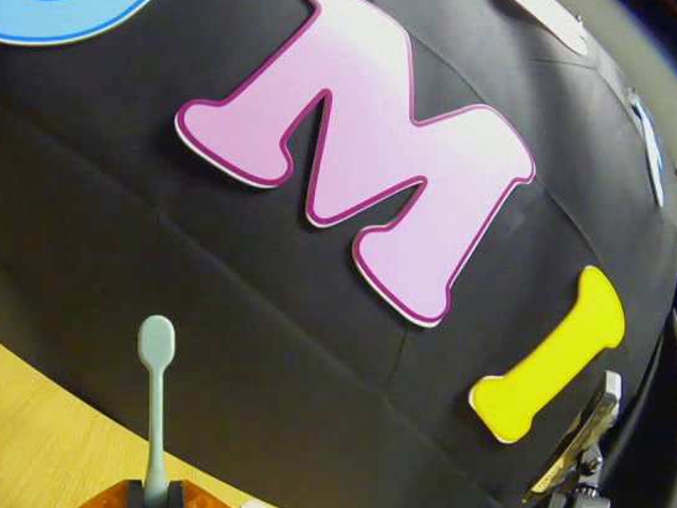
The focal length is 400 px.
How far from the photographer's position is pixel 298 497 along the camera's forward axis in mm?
441

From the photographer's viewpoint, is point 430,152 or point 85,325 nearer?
point 85,325

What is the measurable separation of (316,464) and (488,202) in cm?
41.1

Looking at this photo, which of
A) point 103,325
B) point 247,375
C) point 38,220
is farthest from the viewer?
point 247,375

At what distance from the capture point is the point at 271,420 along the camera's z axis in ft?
1.340

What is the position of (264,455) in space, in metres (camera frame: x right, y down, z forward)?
(-0.070, 0.272, 0.416)

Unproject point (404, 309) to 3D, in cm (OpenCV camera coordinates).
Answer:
(7.5, 6.4, 43.1)

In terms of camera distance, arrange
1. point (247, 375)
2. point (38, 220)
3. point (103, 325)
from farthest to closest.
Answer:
point (247, 375) > point (103, 325) > point (38, 220)

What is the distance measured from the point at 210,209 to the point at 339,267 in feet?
0.464

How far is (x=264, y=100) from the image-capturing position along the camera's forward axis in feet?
1.174

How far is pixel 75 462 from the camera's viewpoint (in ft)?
0.843

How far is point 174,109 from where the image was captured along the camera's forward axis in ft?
1.090

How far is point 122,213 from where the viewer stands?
13.04 inches

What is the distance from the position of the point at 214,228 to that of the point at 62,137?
18.3cm

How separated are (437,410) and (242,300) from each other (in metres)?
0.300

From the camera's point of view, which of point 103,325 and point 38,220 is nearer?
point 38,220

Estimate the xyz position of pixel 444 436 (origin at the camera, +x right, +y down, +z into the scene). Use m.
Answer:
(0.168, 0.258, 0.480)

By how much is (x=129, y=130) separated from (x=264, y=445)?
41.9 cm

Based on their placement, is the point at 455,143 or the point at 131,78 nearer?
the point at 131,78

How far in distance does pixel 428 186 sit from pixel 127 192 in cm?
30.8

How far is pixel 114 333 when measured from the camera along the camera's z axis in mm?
349

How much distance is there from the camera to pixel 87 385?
13.93 inches

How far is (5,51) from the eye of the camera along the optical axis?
25.8cm
